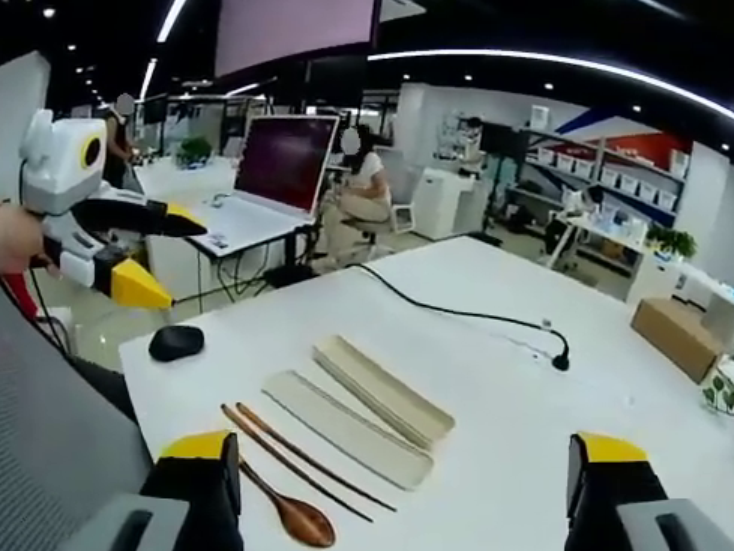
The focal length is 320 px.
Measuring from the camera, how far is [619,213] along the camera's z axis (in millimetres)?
3359

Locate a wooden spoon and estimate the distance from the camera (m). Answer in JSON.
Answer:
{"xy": [288, 512], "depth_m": 0.234}

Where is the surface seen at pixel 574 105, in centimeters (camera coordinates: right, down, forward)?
(335.0, -294.4, 393.7)

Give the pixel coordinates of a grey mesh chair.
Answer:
(6,427)

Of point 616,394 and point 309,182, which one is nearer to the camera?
point 616,394

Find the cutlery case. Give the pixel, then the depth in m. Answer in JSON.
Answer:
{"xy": [351, 430], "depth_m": 0.346}

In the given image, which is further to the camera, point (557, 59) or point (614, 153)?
point (614, 153)

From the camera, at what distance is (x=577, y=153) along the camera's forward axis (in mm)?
3991

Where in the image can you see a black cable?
(457,311)

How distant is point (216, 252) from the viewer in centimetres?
52.4

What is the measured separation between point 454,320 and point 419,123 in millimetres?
5964

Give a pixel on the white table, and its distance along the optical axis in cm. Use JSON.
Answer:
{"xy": [532, 397], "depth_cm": 41.2}

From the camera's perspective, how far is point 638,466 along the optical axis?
5.5 cm

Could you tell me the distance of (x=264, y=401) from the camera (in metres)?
0.371

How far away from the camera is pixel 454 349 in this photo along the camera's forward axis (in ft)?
1.697

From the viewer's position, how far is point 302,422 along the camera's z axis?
0.350 m

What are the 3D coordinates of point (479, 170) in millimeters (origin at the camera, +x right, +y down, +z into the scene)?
(1464, -1422, 3889)

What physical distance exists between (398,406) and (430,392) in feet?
0.236

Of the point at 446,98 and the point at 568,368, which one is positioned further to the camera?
the point at 446,98

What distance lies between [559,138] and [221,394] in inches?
219.95

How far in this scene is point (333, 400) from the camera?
0.389m

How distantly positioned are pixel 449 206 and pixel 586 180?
244.6 centimetres

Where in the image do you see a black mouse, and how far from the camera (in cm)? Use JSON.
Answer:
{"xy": [177, 343], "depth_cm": 41.2}
